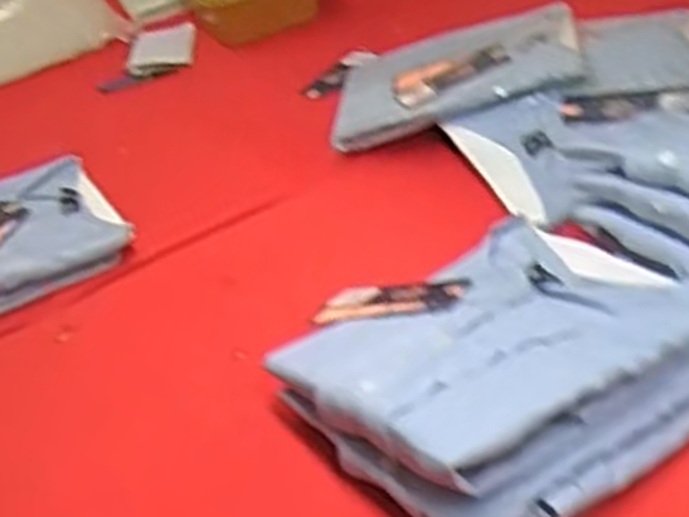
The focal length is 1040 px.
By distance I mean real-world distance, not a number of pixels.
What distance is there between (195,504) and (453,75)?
54.5 centimetres

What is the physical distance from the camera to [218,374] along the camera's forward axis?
812 millimetres

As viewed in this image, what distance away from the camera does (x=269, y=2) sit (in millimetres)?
1434

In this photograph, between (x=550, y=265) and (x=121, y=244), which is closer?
(x=550, y=265)

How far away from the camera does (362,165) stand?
1.057m

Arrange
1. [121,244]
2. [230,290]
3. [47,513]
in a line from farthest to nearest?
1. [121,244]
2. [230,290]
3. [47,513]

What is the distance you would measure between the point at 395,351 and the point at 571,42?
0.495m

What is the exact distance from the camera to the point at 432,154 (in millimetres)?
1041

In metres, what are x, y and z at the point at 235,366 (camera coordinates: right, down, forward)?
(-0.085, 0.084, 0.815)

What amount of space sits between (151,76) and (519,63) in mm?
565

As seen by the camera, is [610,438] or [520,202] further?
[520,202]

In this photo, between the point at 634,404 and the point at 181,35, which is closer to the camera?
the point at 634,404

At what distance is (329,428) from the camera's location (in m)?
0.672

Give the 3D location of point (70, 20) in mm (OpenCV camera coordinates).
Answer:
(-446, -389, 1699)

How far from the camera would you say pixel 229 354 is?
828 mm

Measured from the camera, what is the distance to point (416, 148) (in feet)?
3.460

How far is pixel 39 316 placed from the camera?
36.84 inches

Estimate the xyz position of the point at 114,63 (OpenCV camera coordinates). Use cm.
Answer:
(-31.9, -27.0, 144.5)

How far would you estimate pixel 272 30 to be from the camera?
141.9 centimetres

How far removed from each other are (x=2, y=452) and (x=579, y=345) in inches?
16.87

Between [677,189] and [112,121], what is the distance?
0.787m

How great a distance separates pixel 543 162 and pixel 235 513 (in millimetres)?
429

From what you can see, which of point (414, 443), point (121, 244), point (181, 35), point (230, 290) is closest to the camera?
point (414, 443)
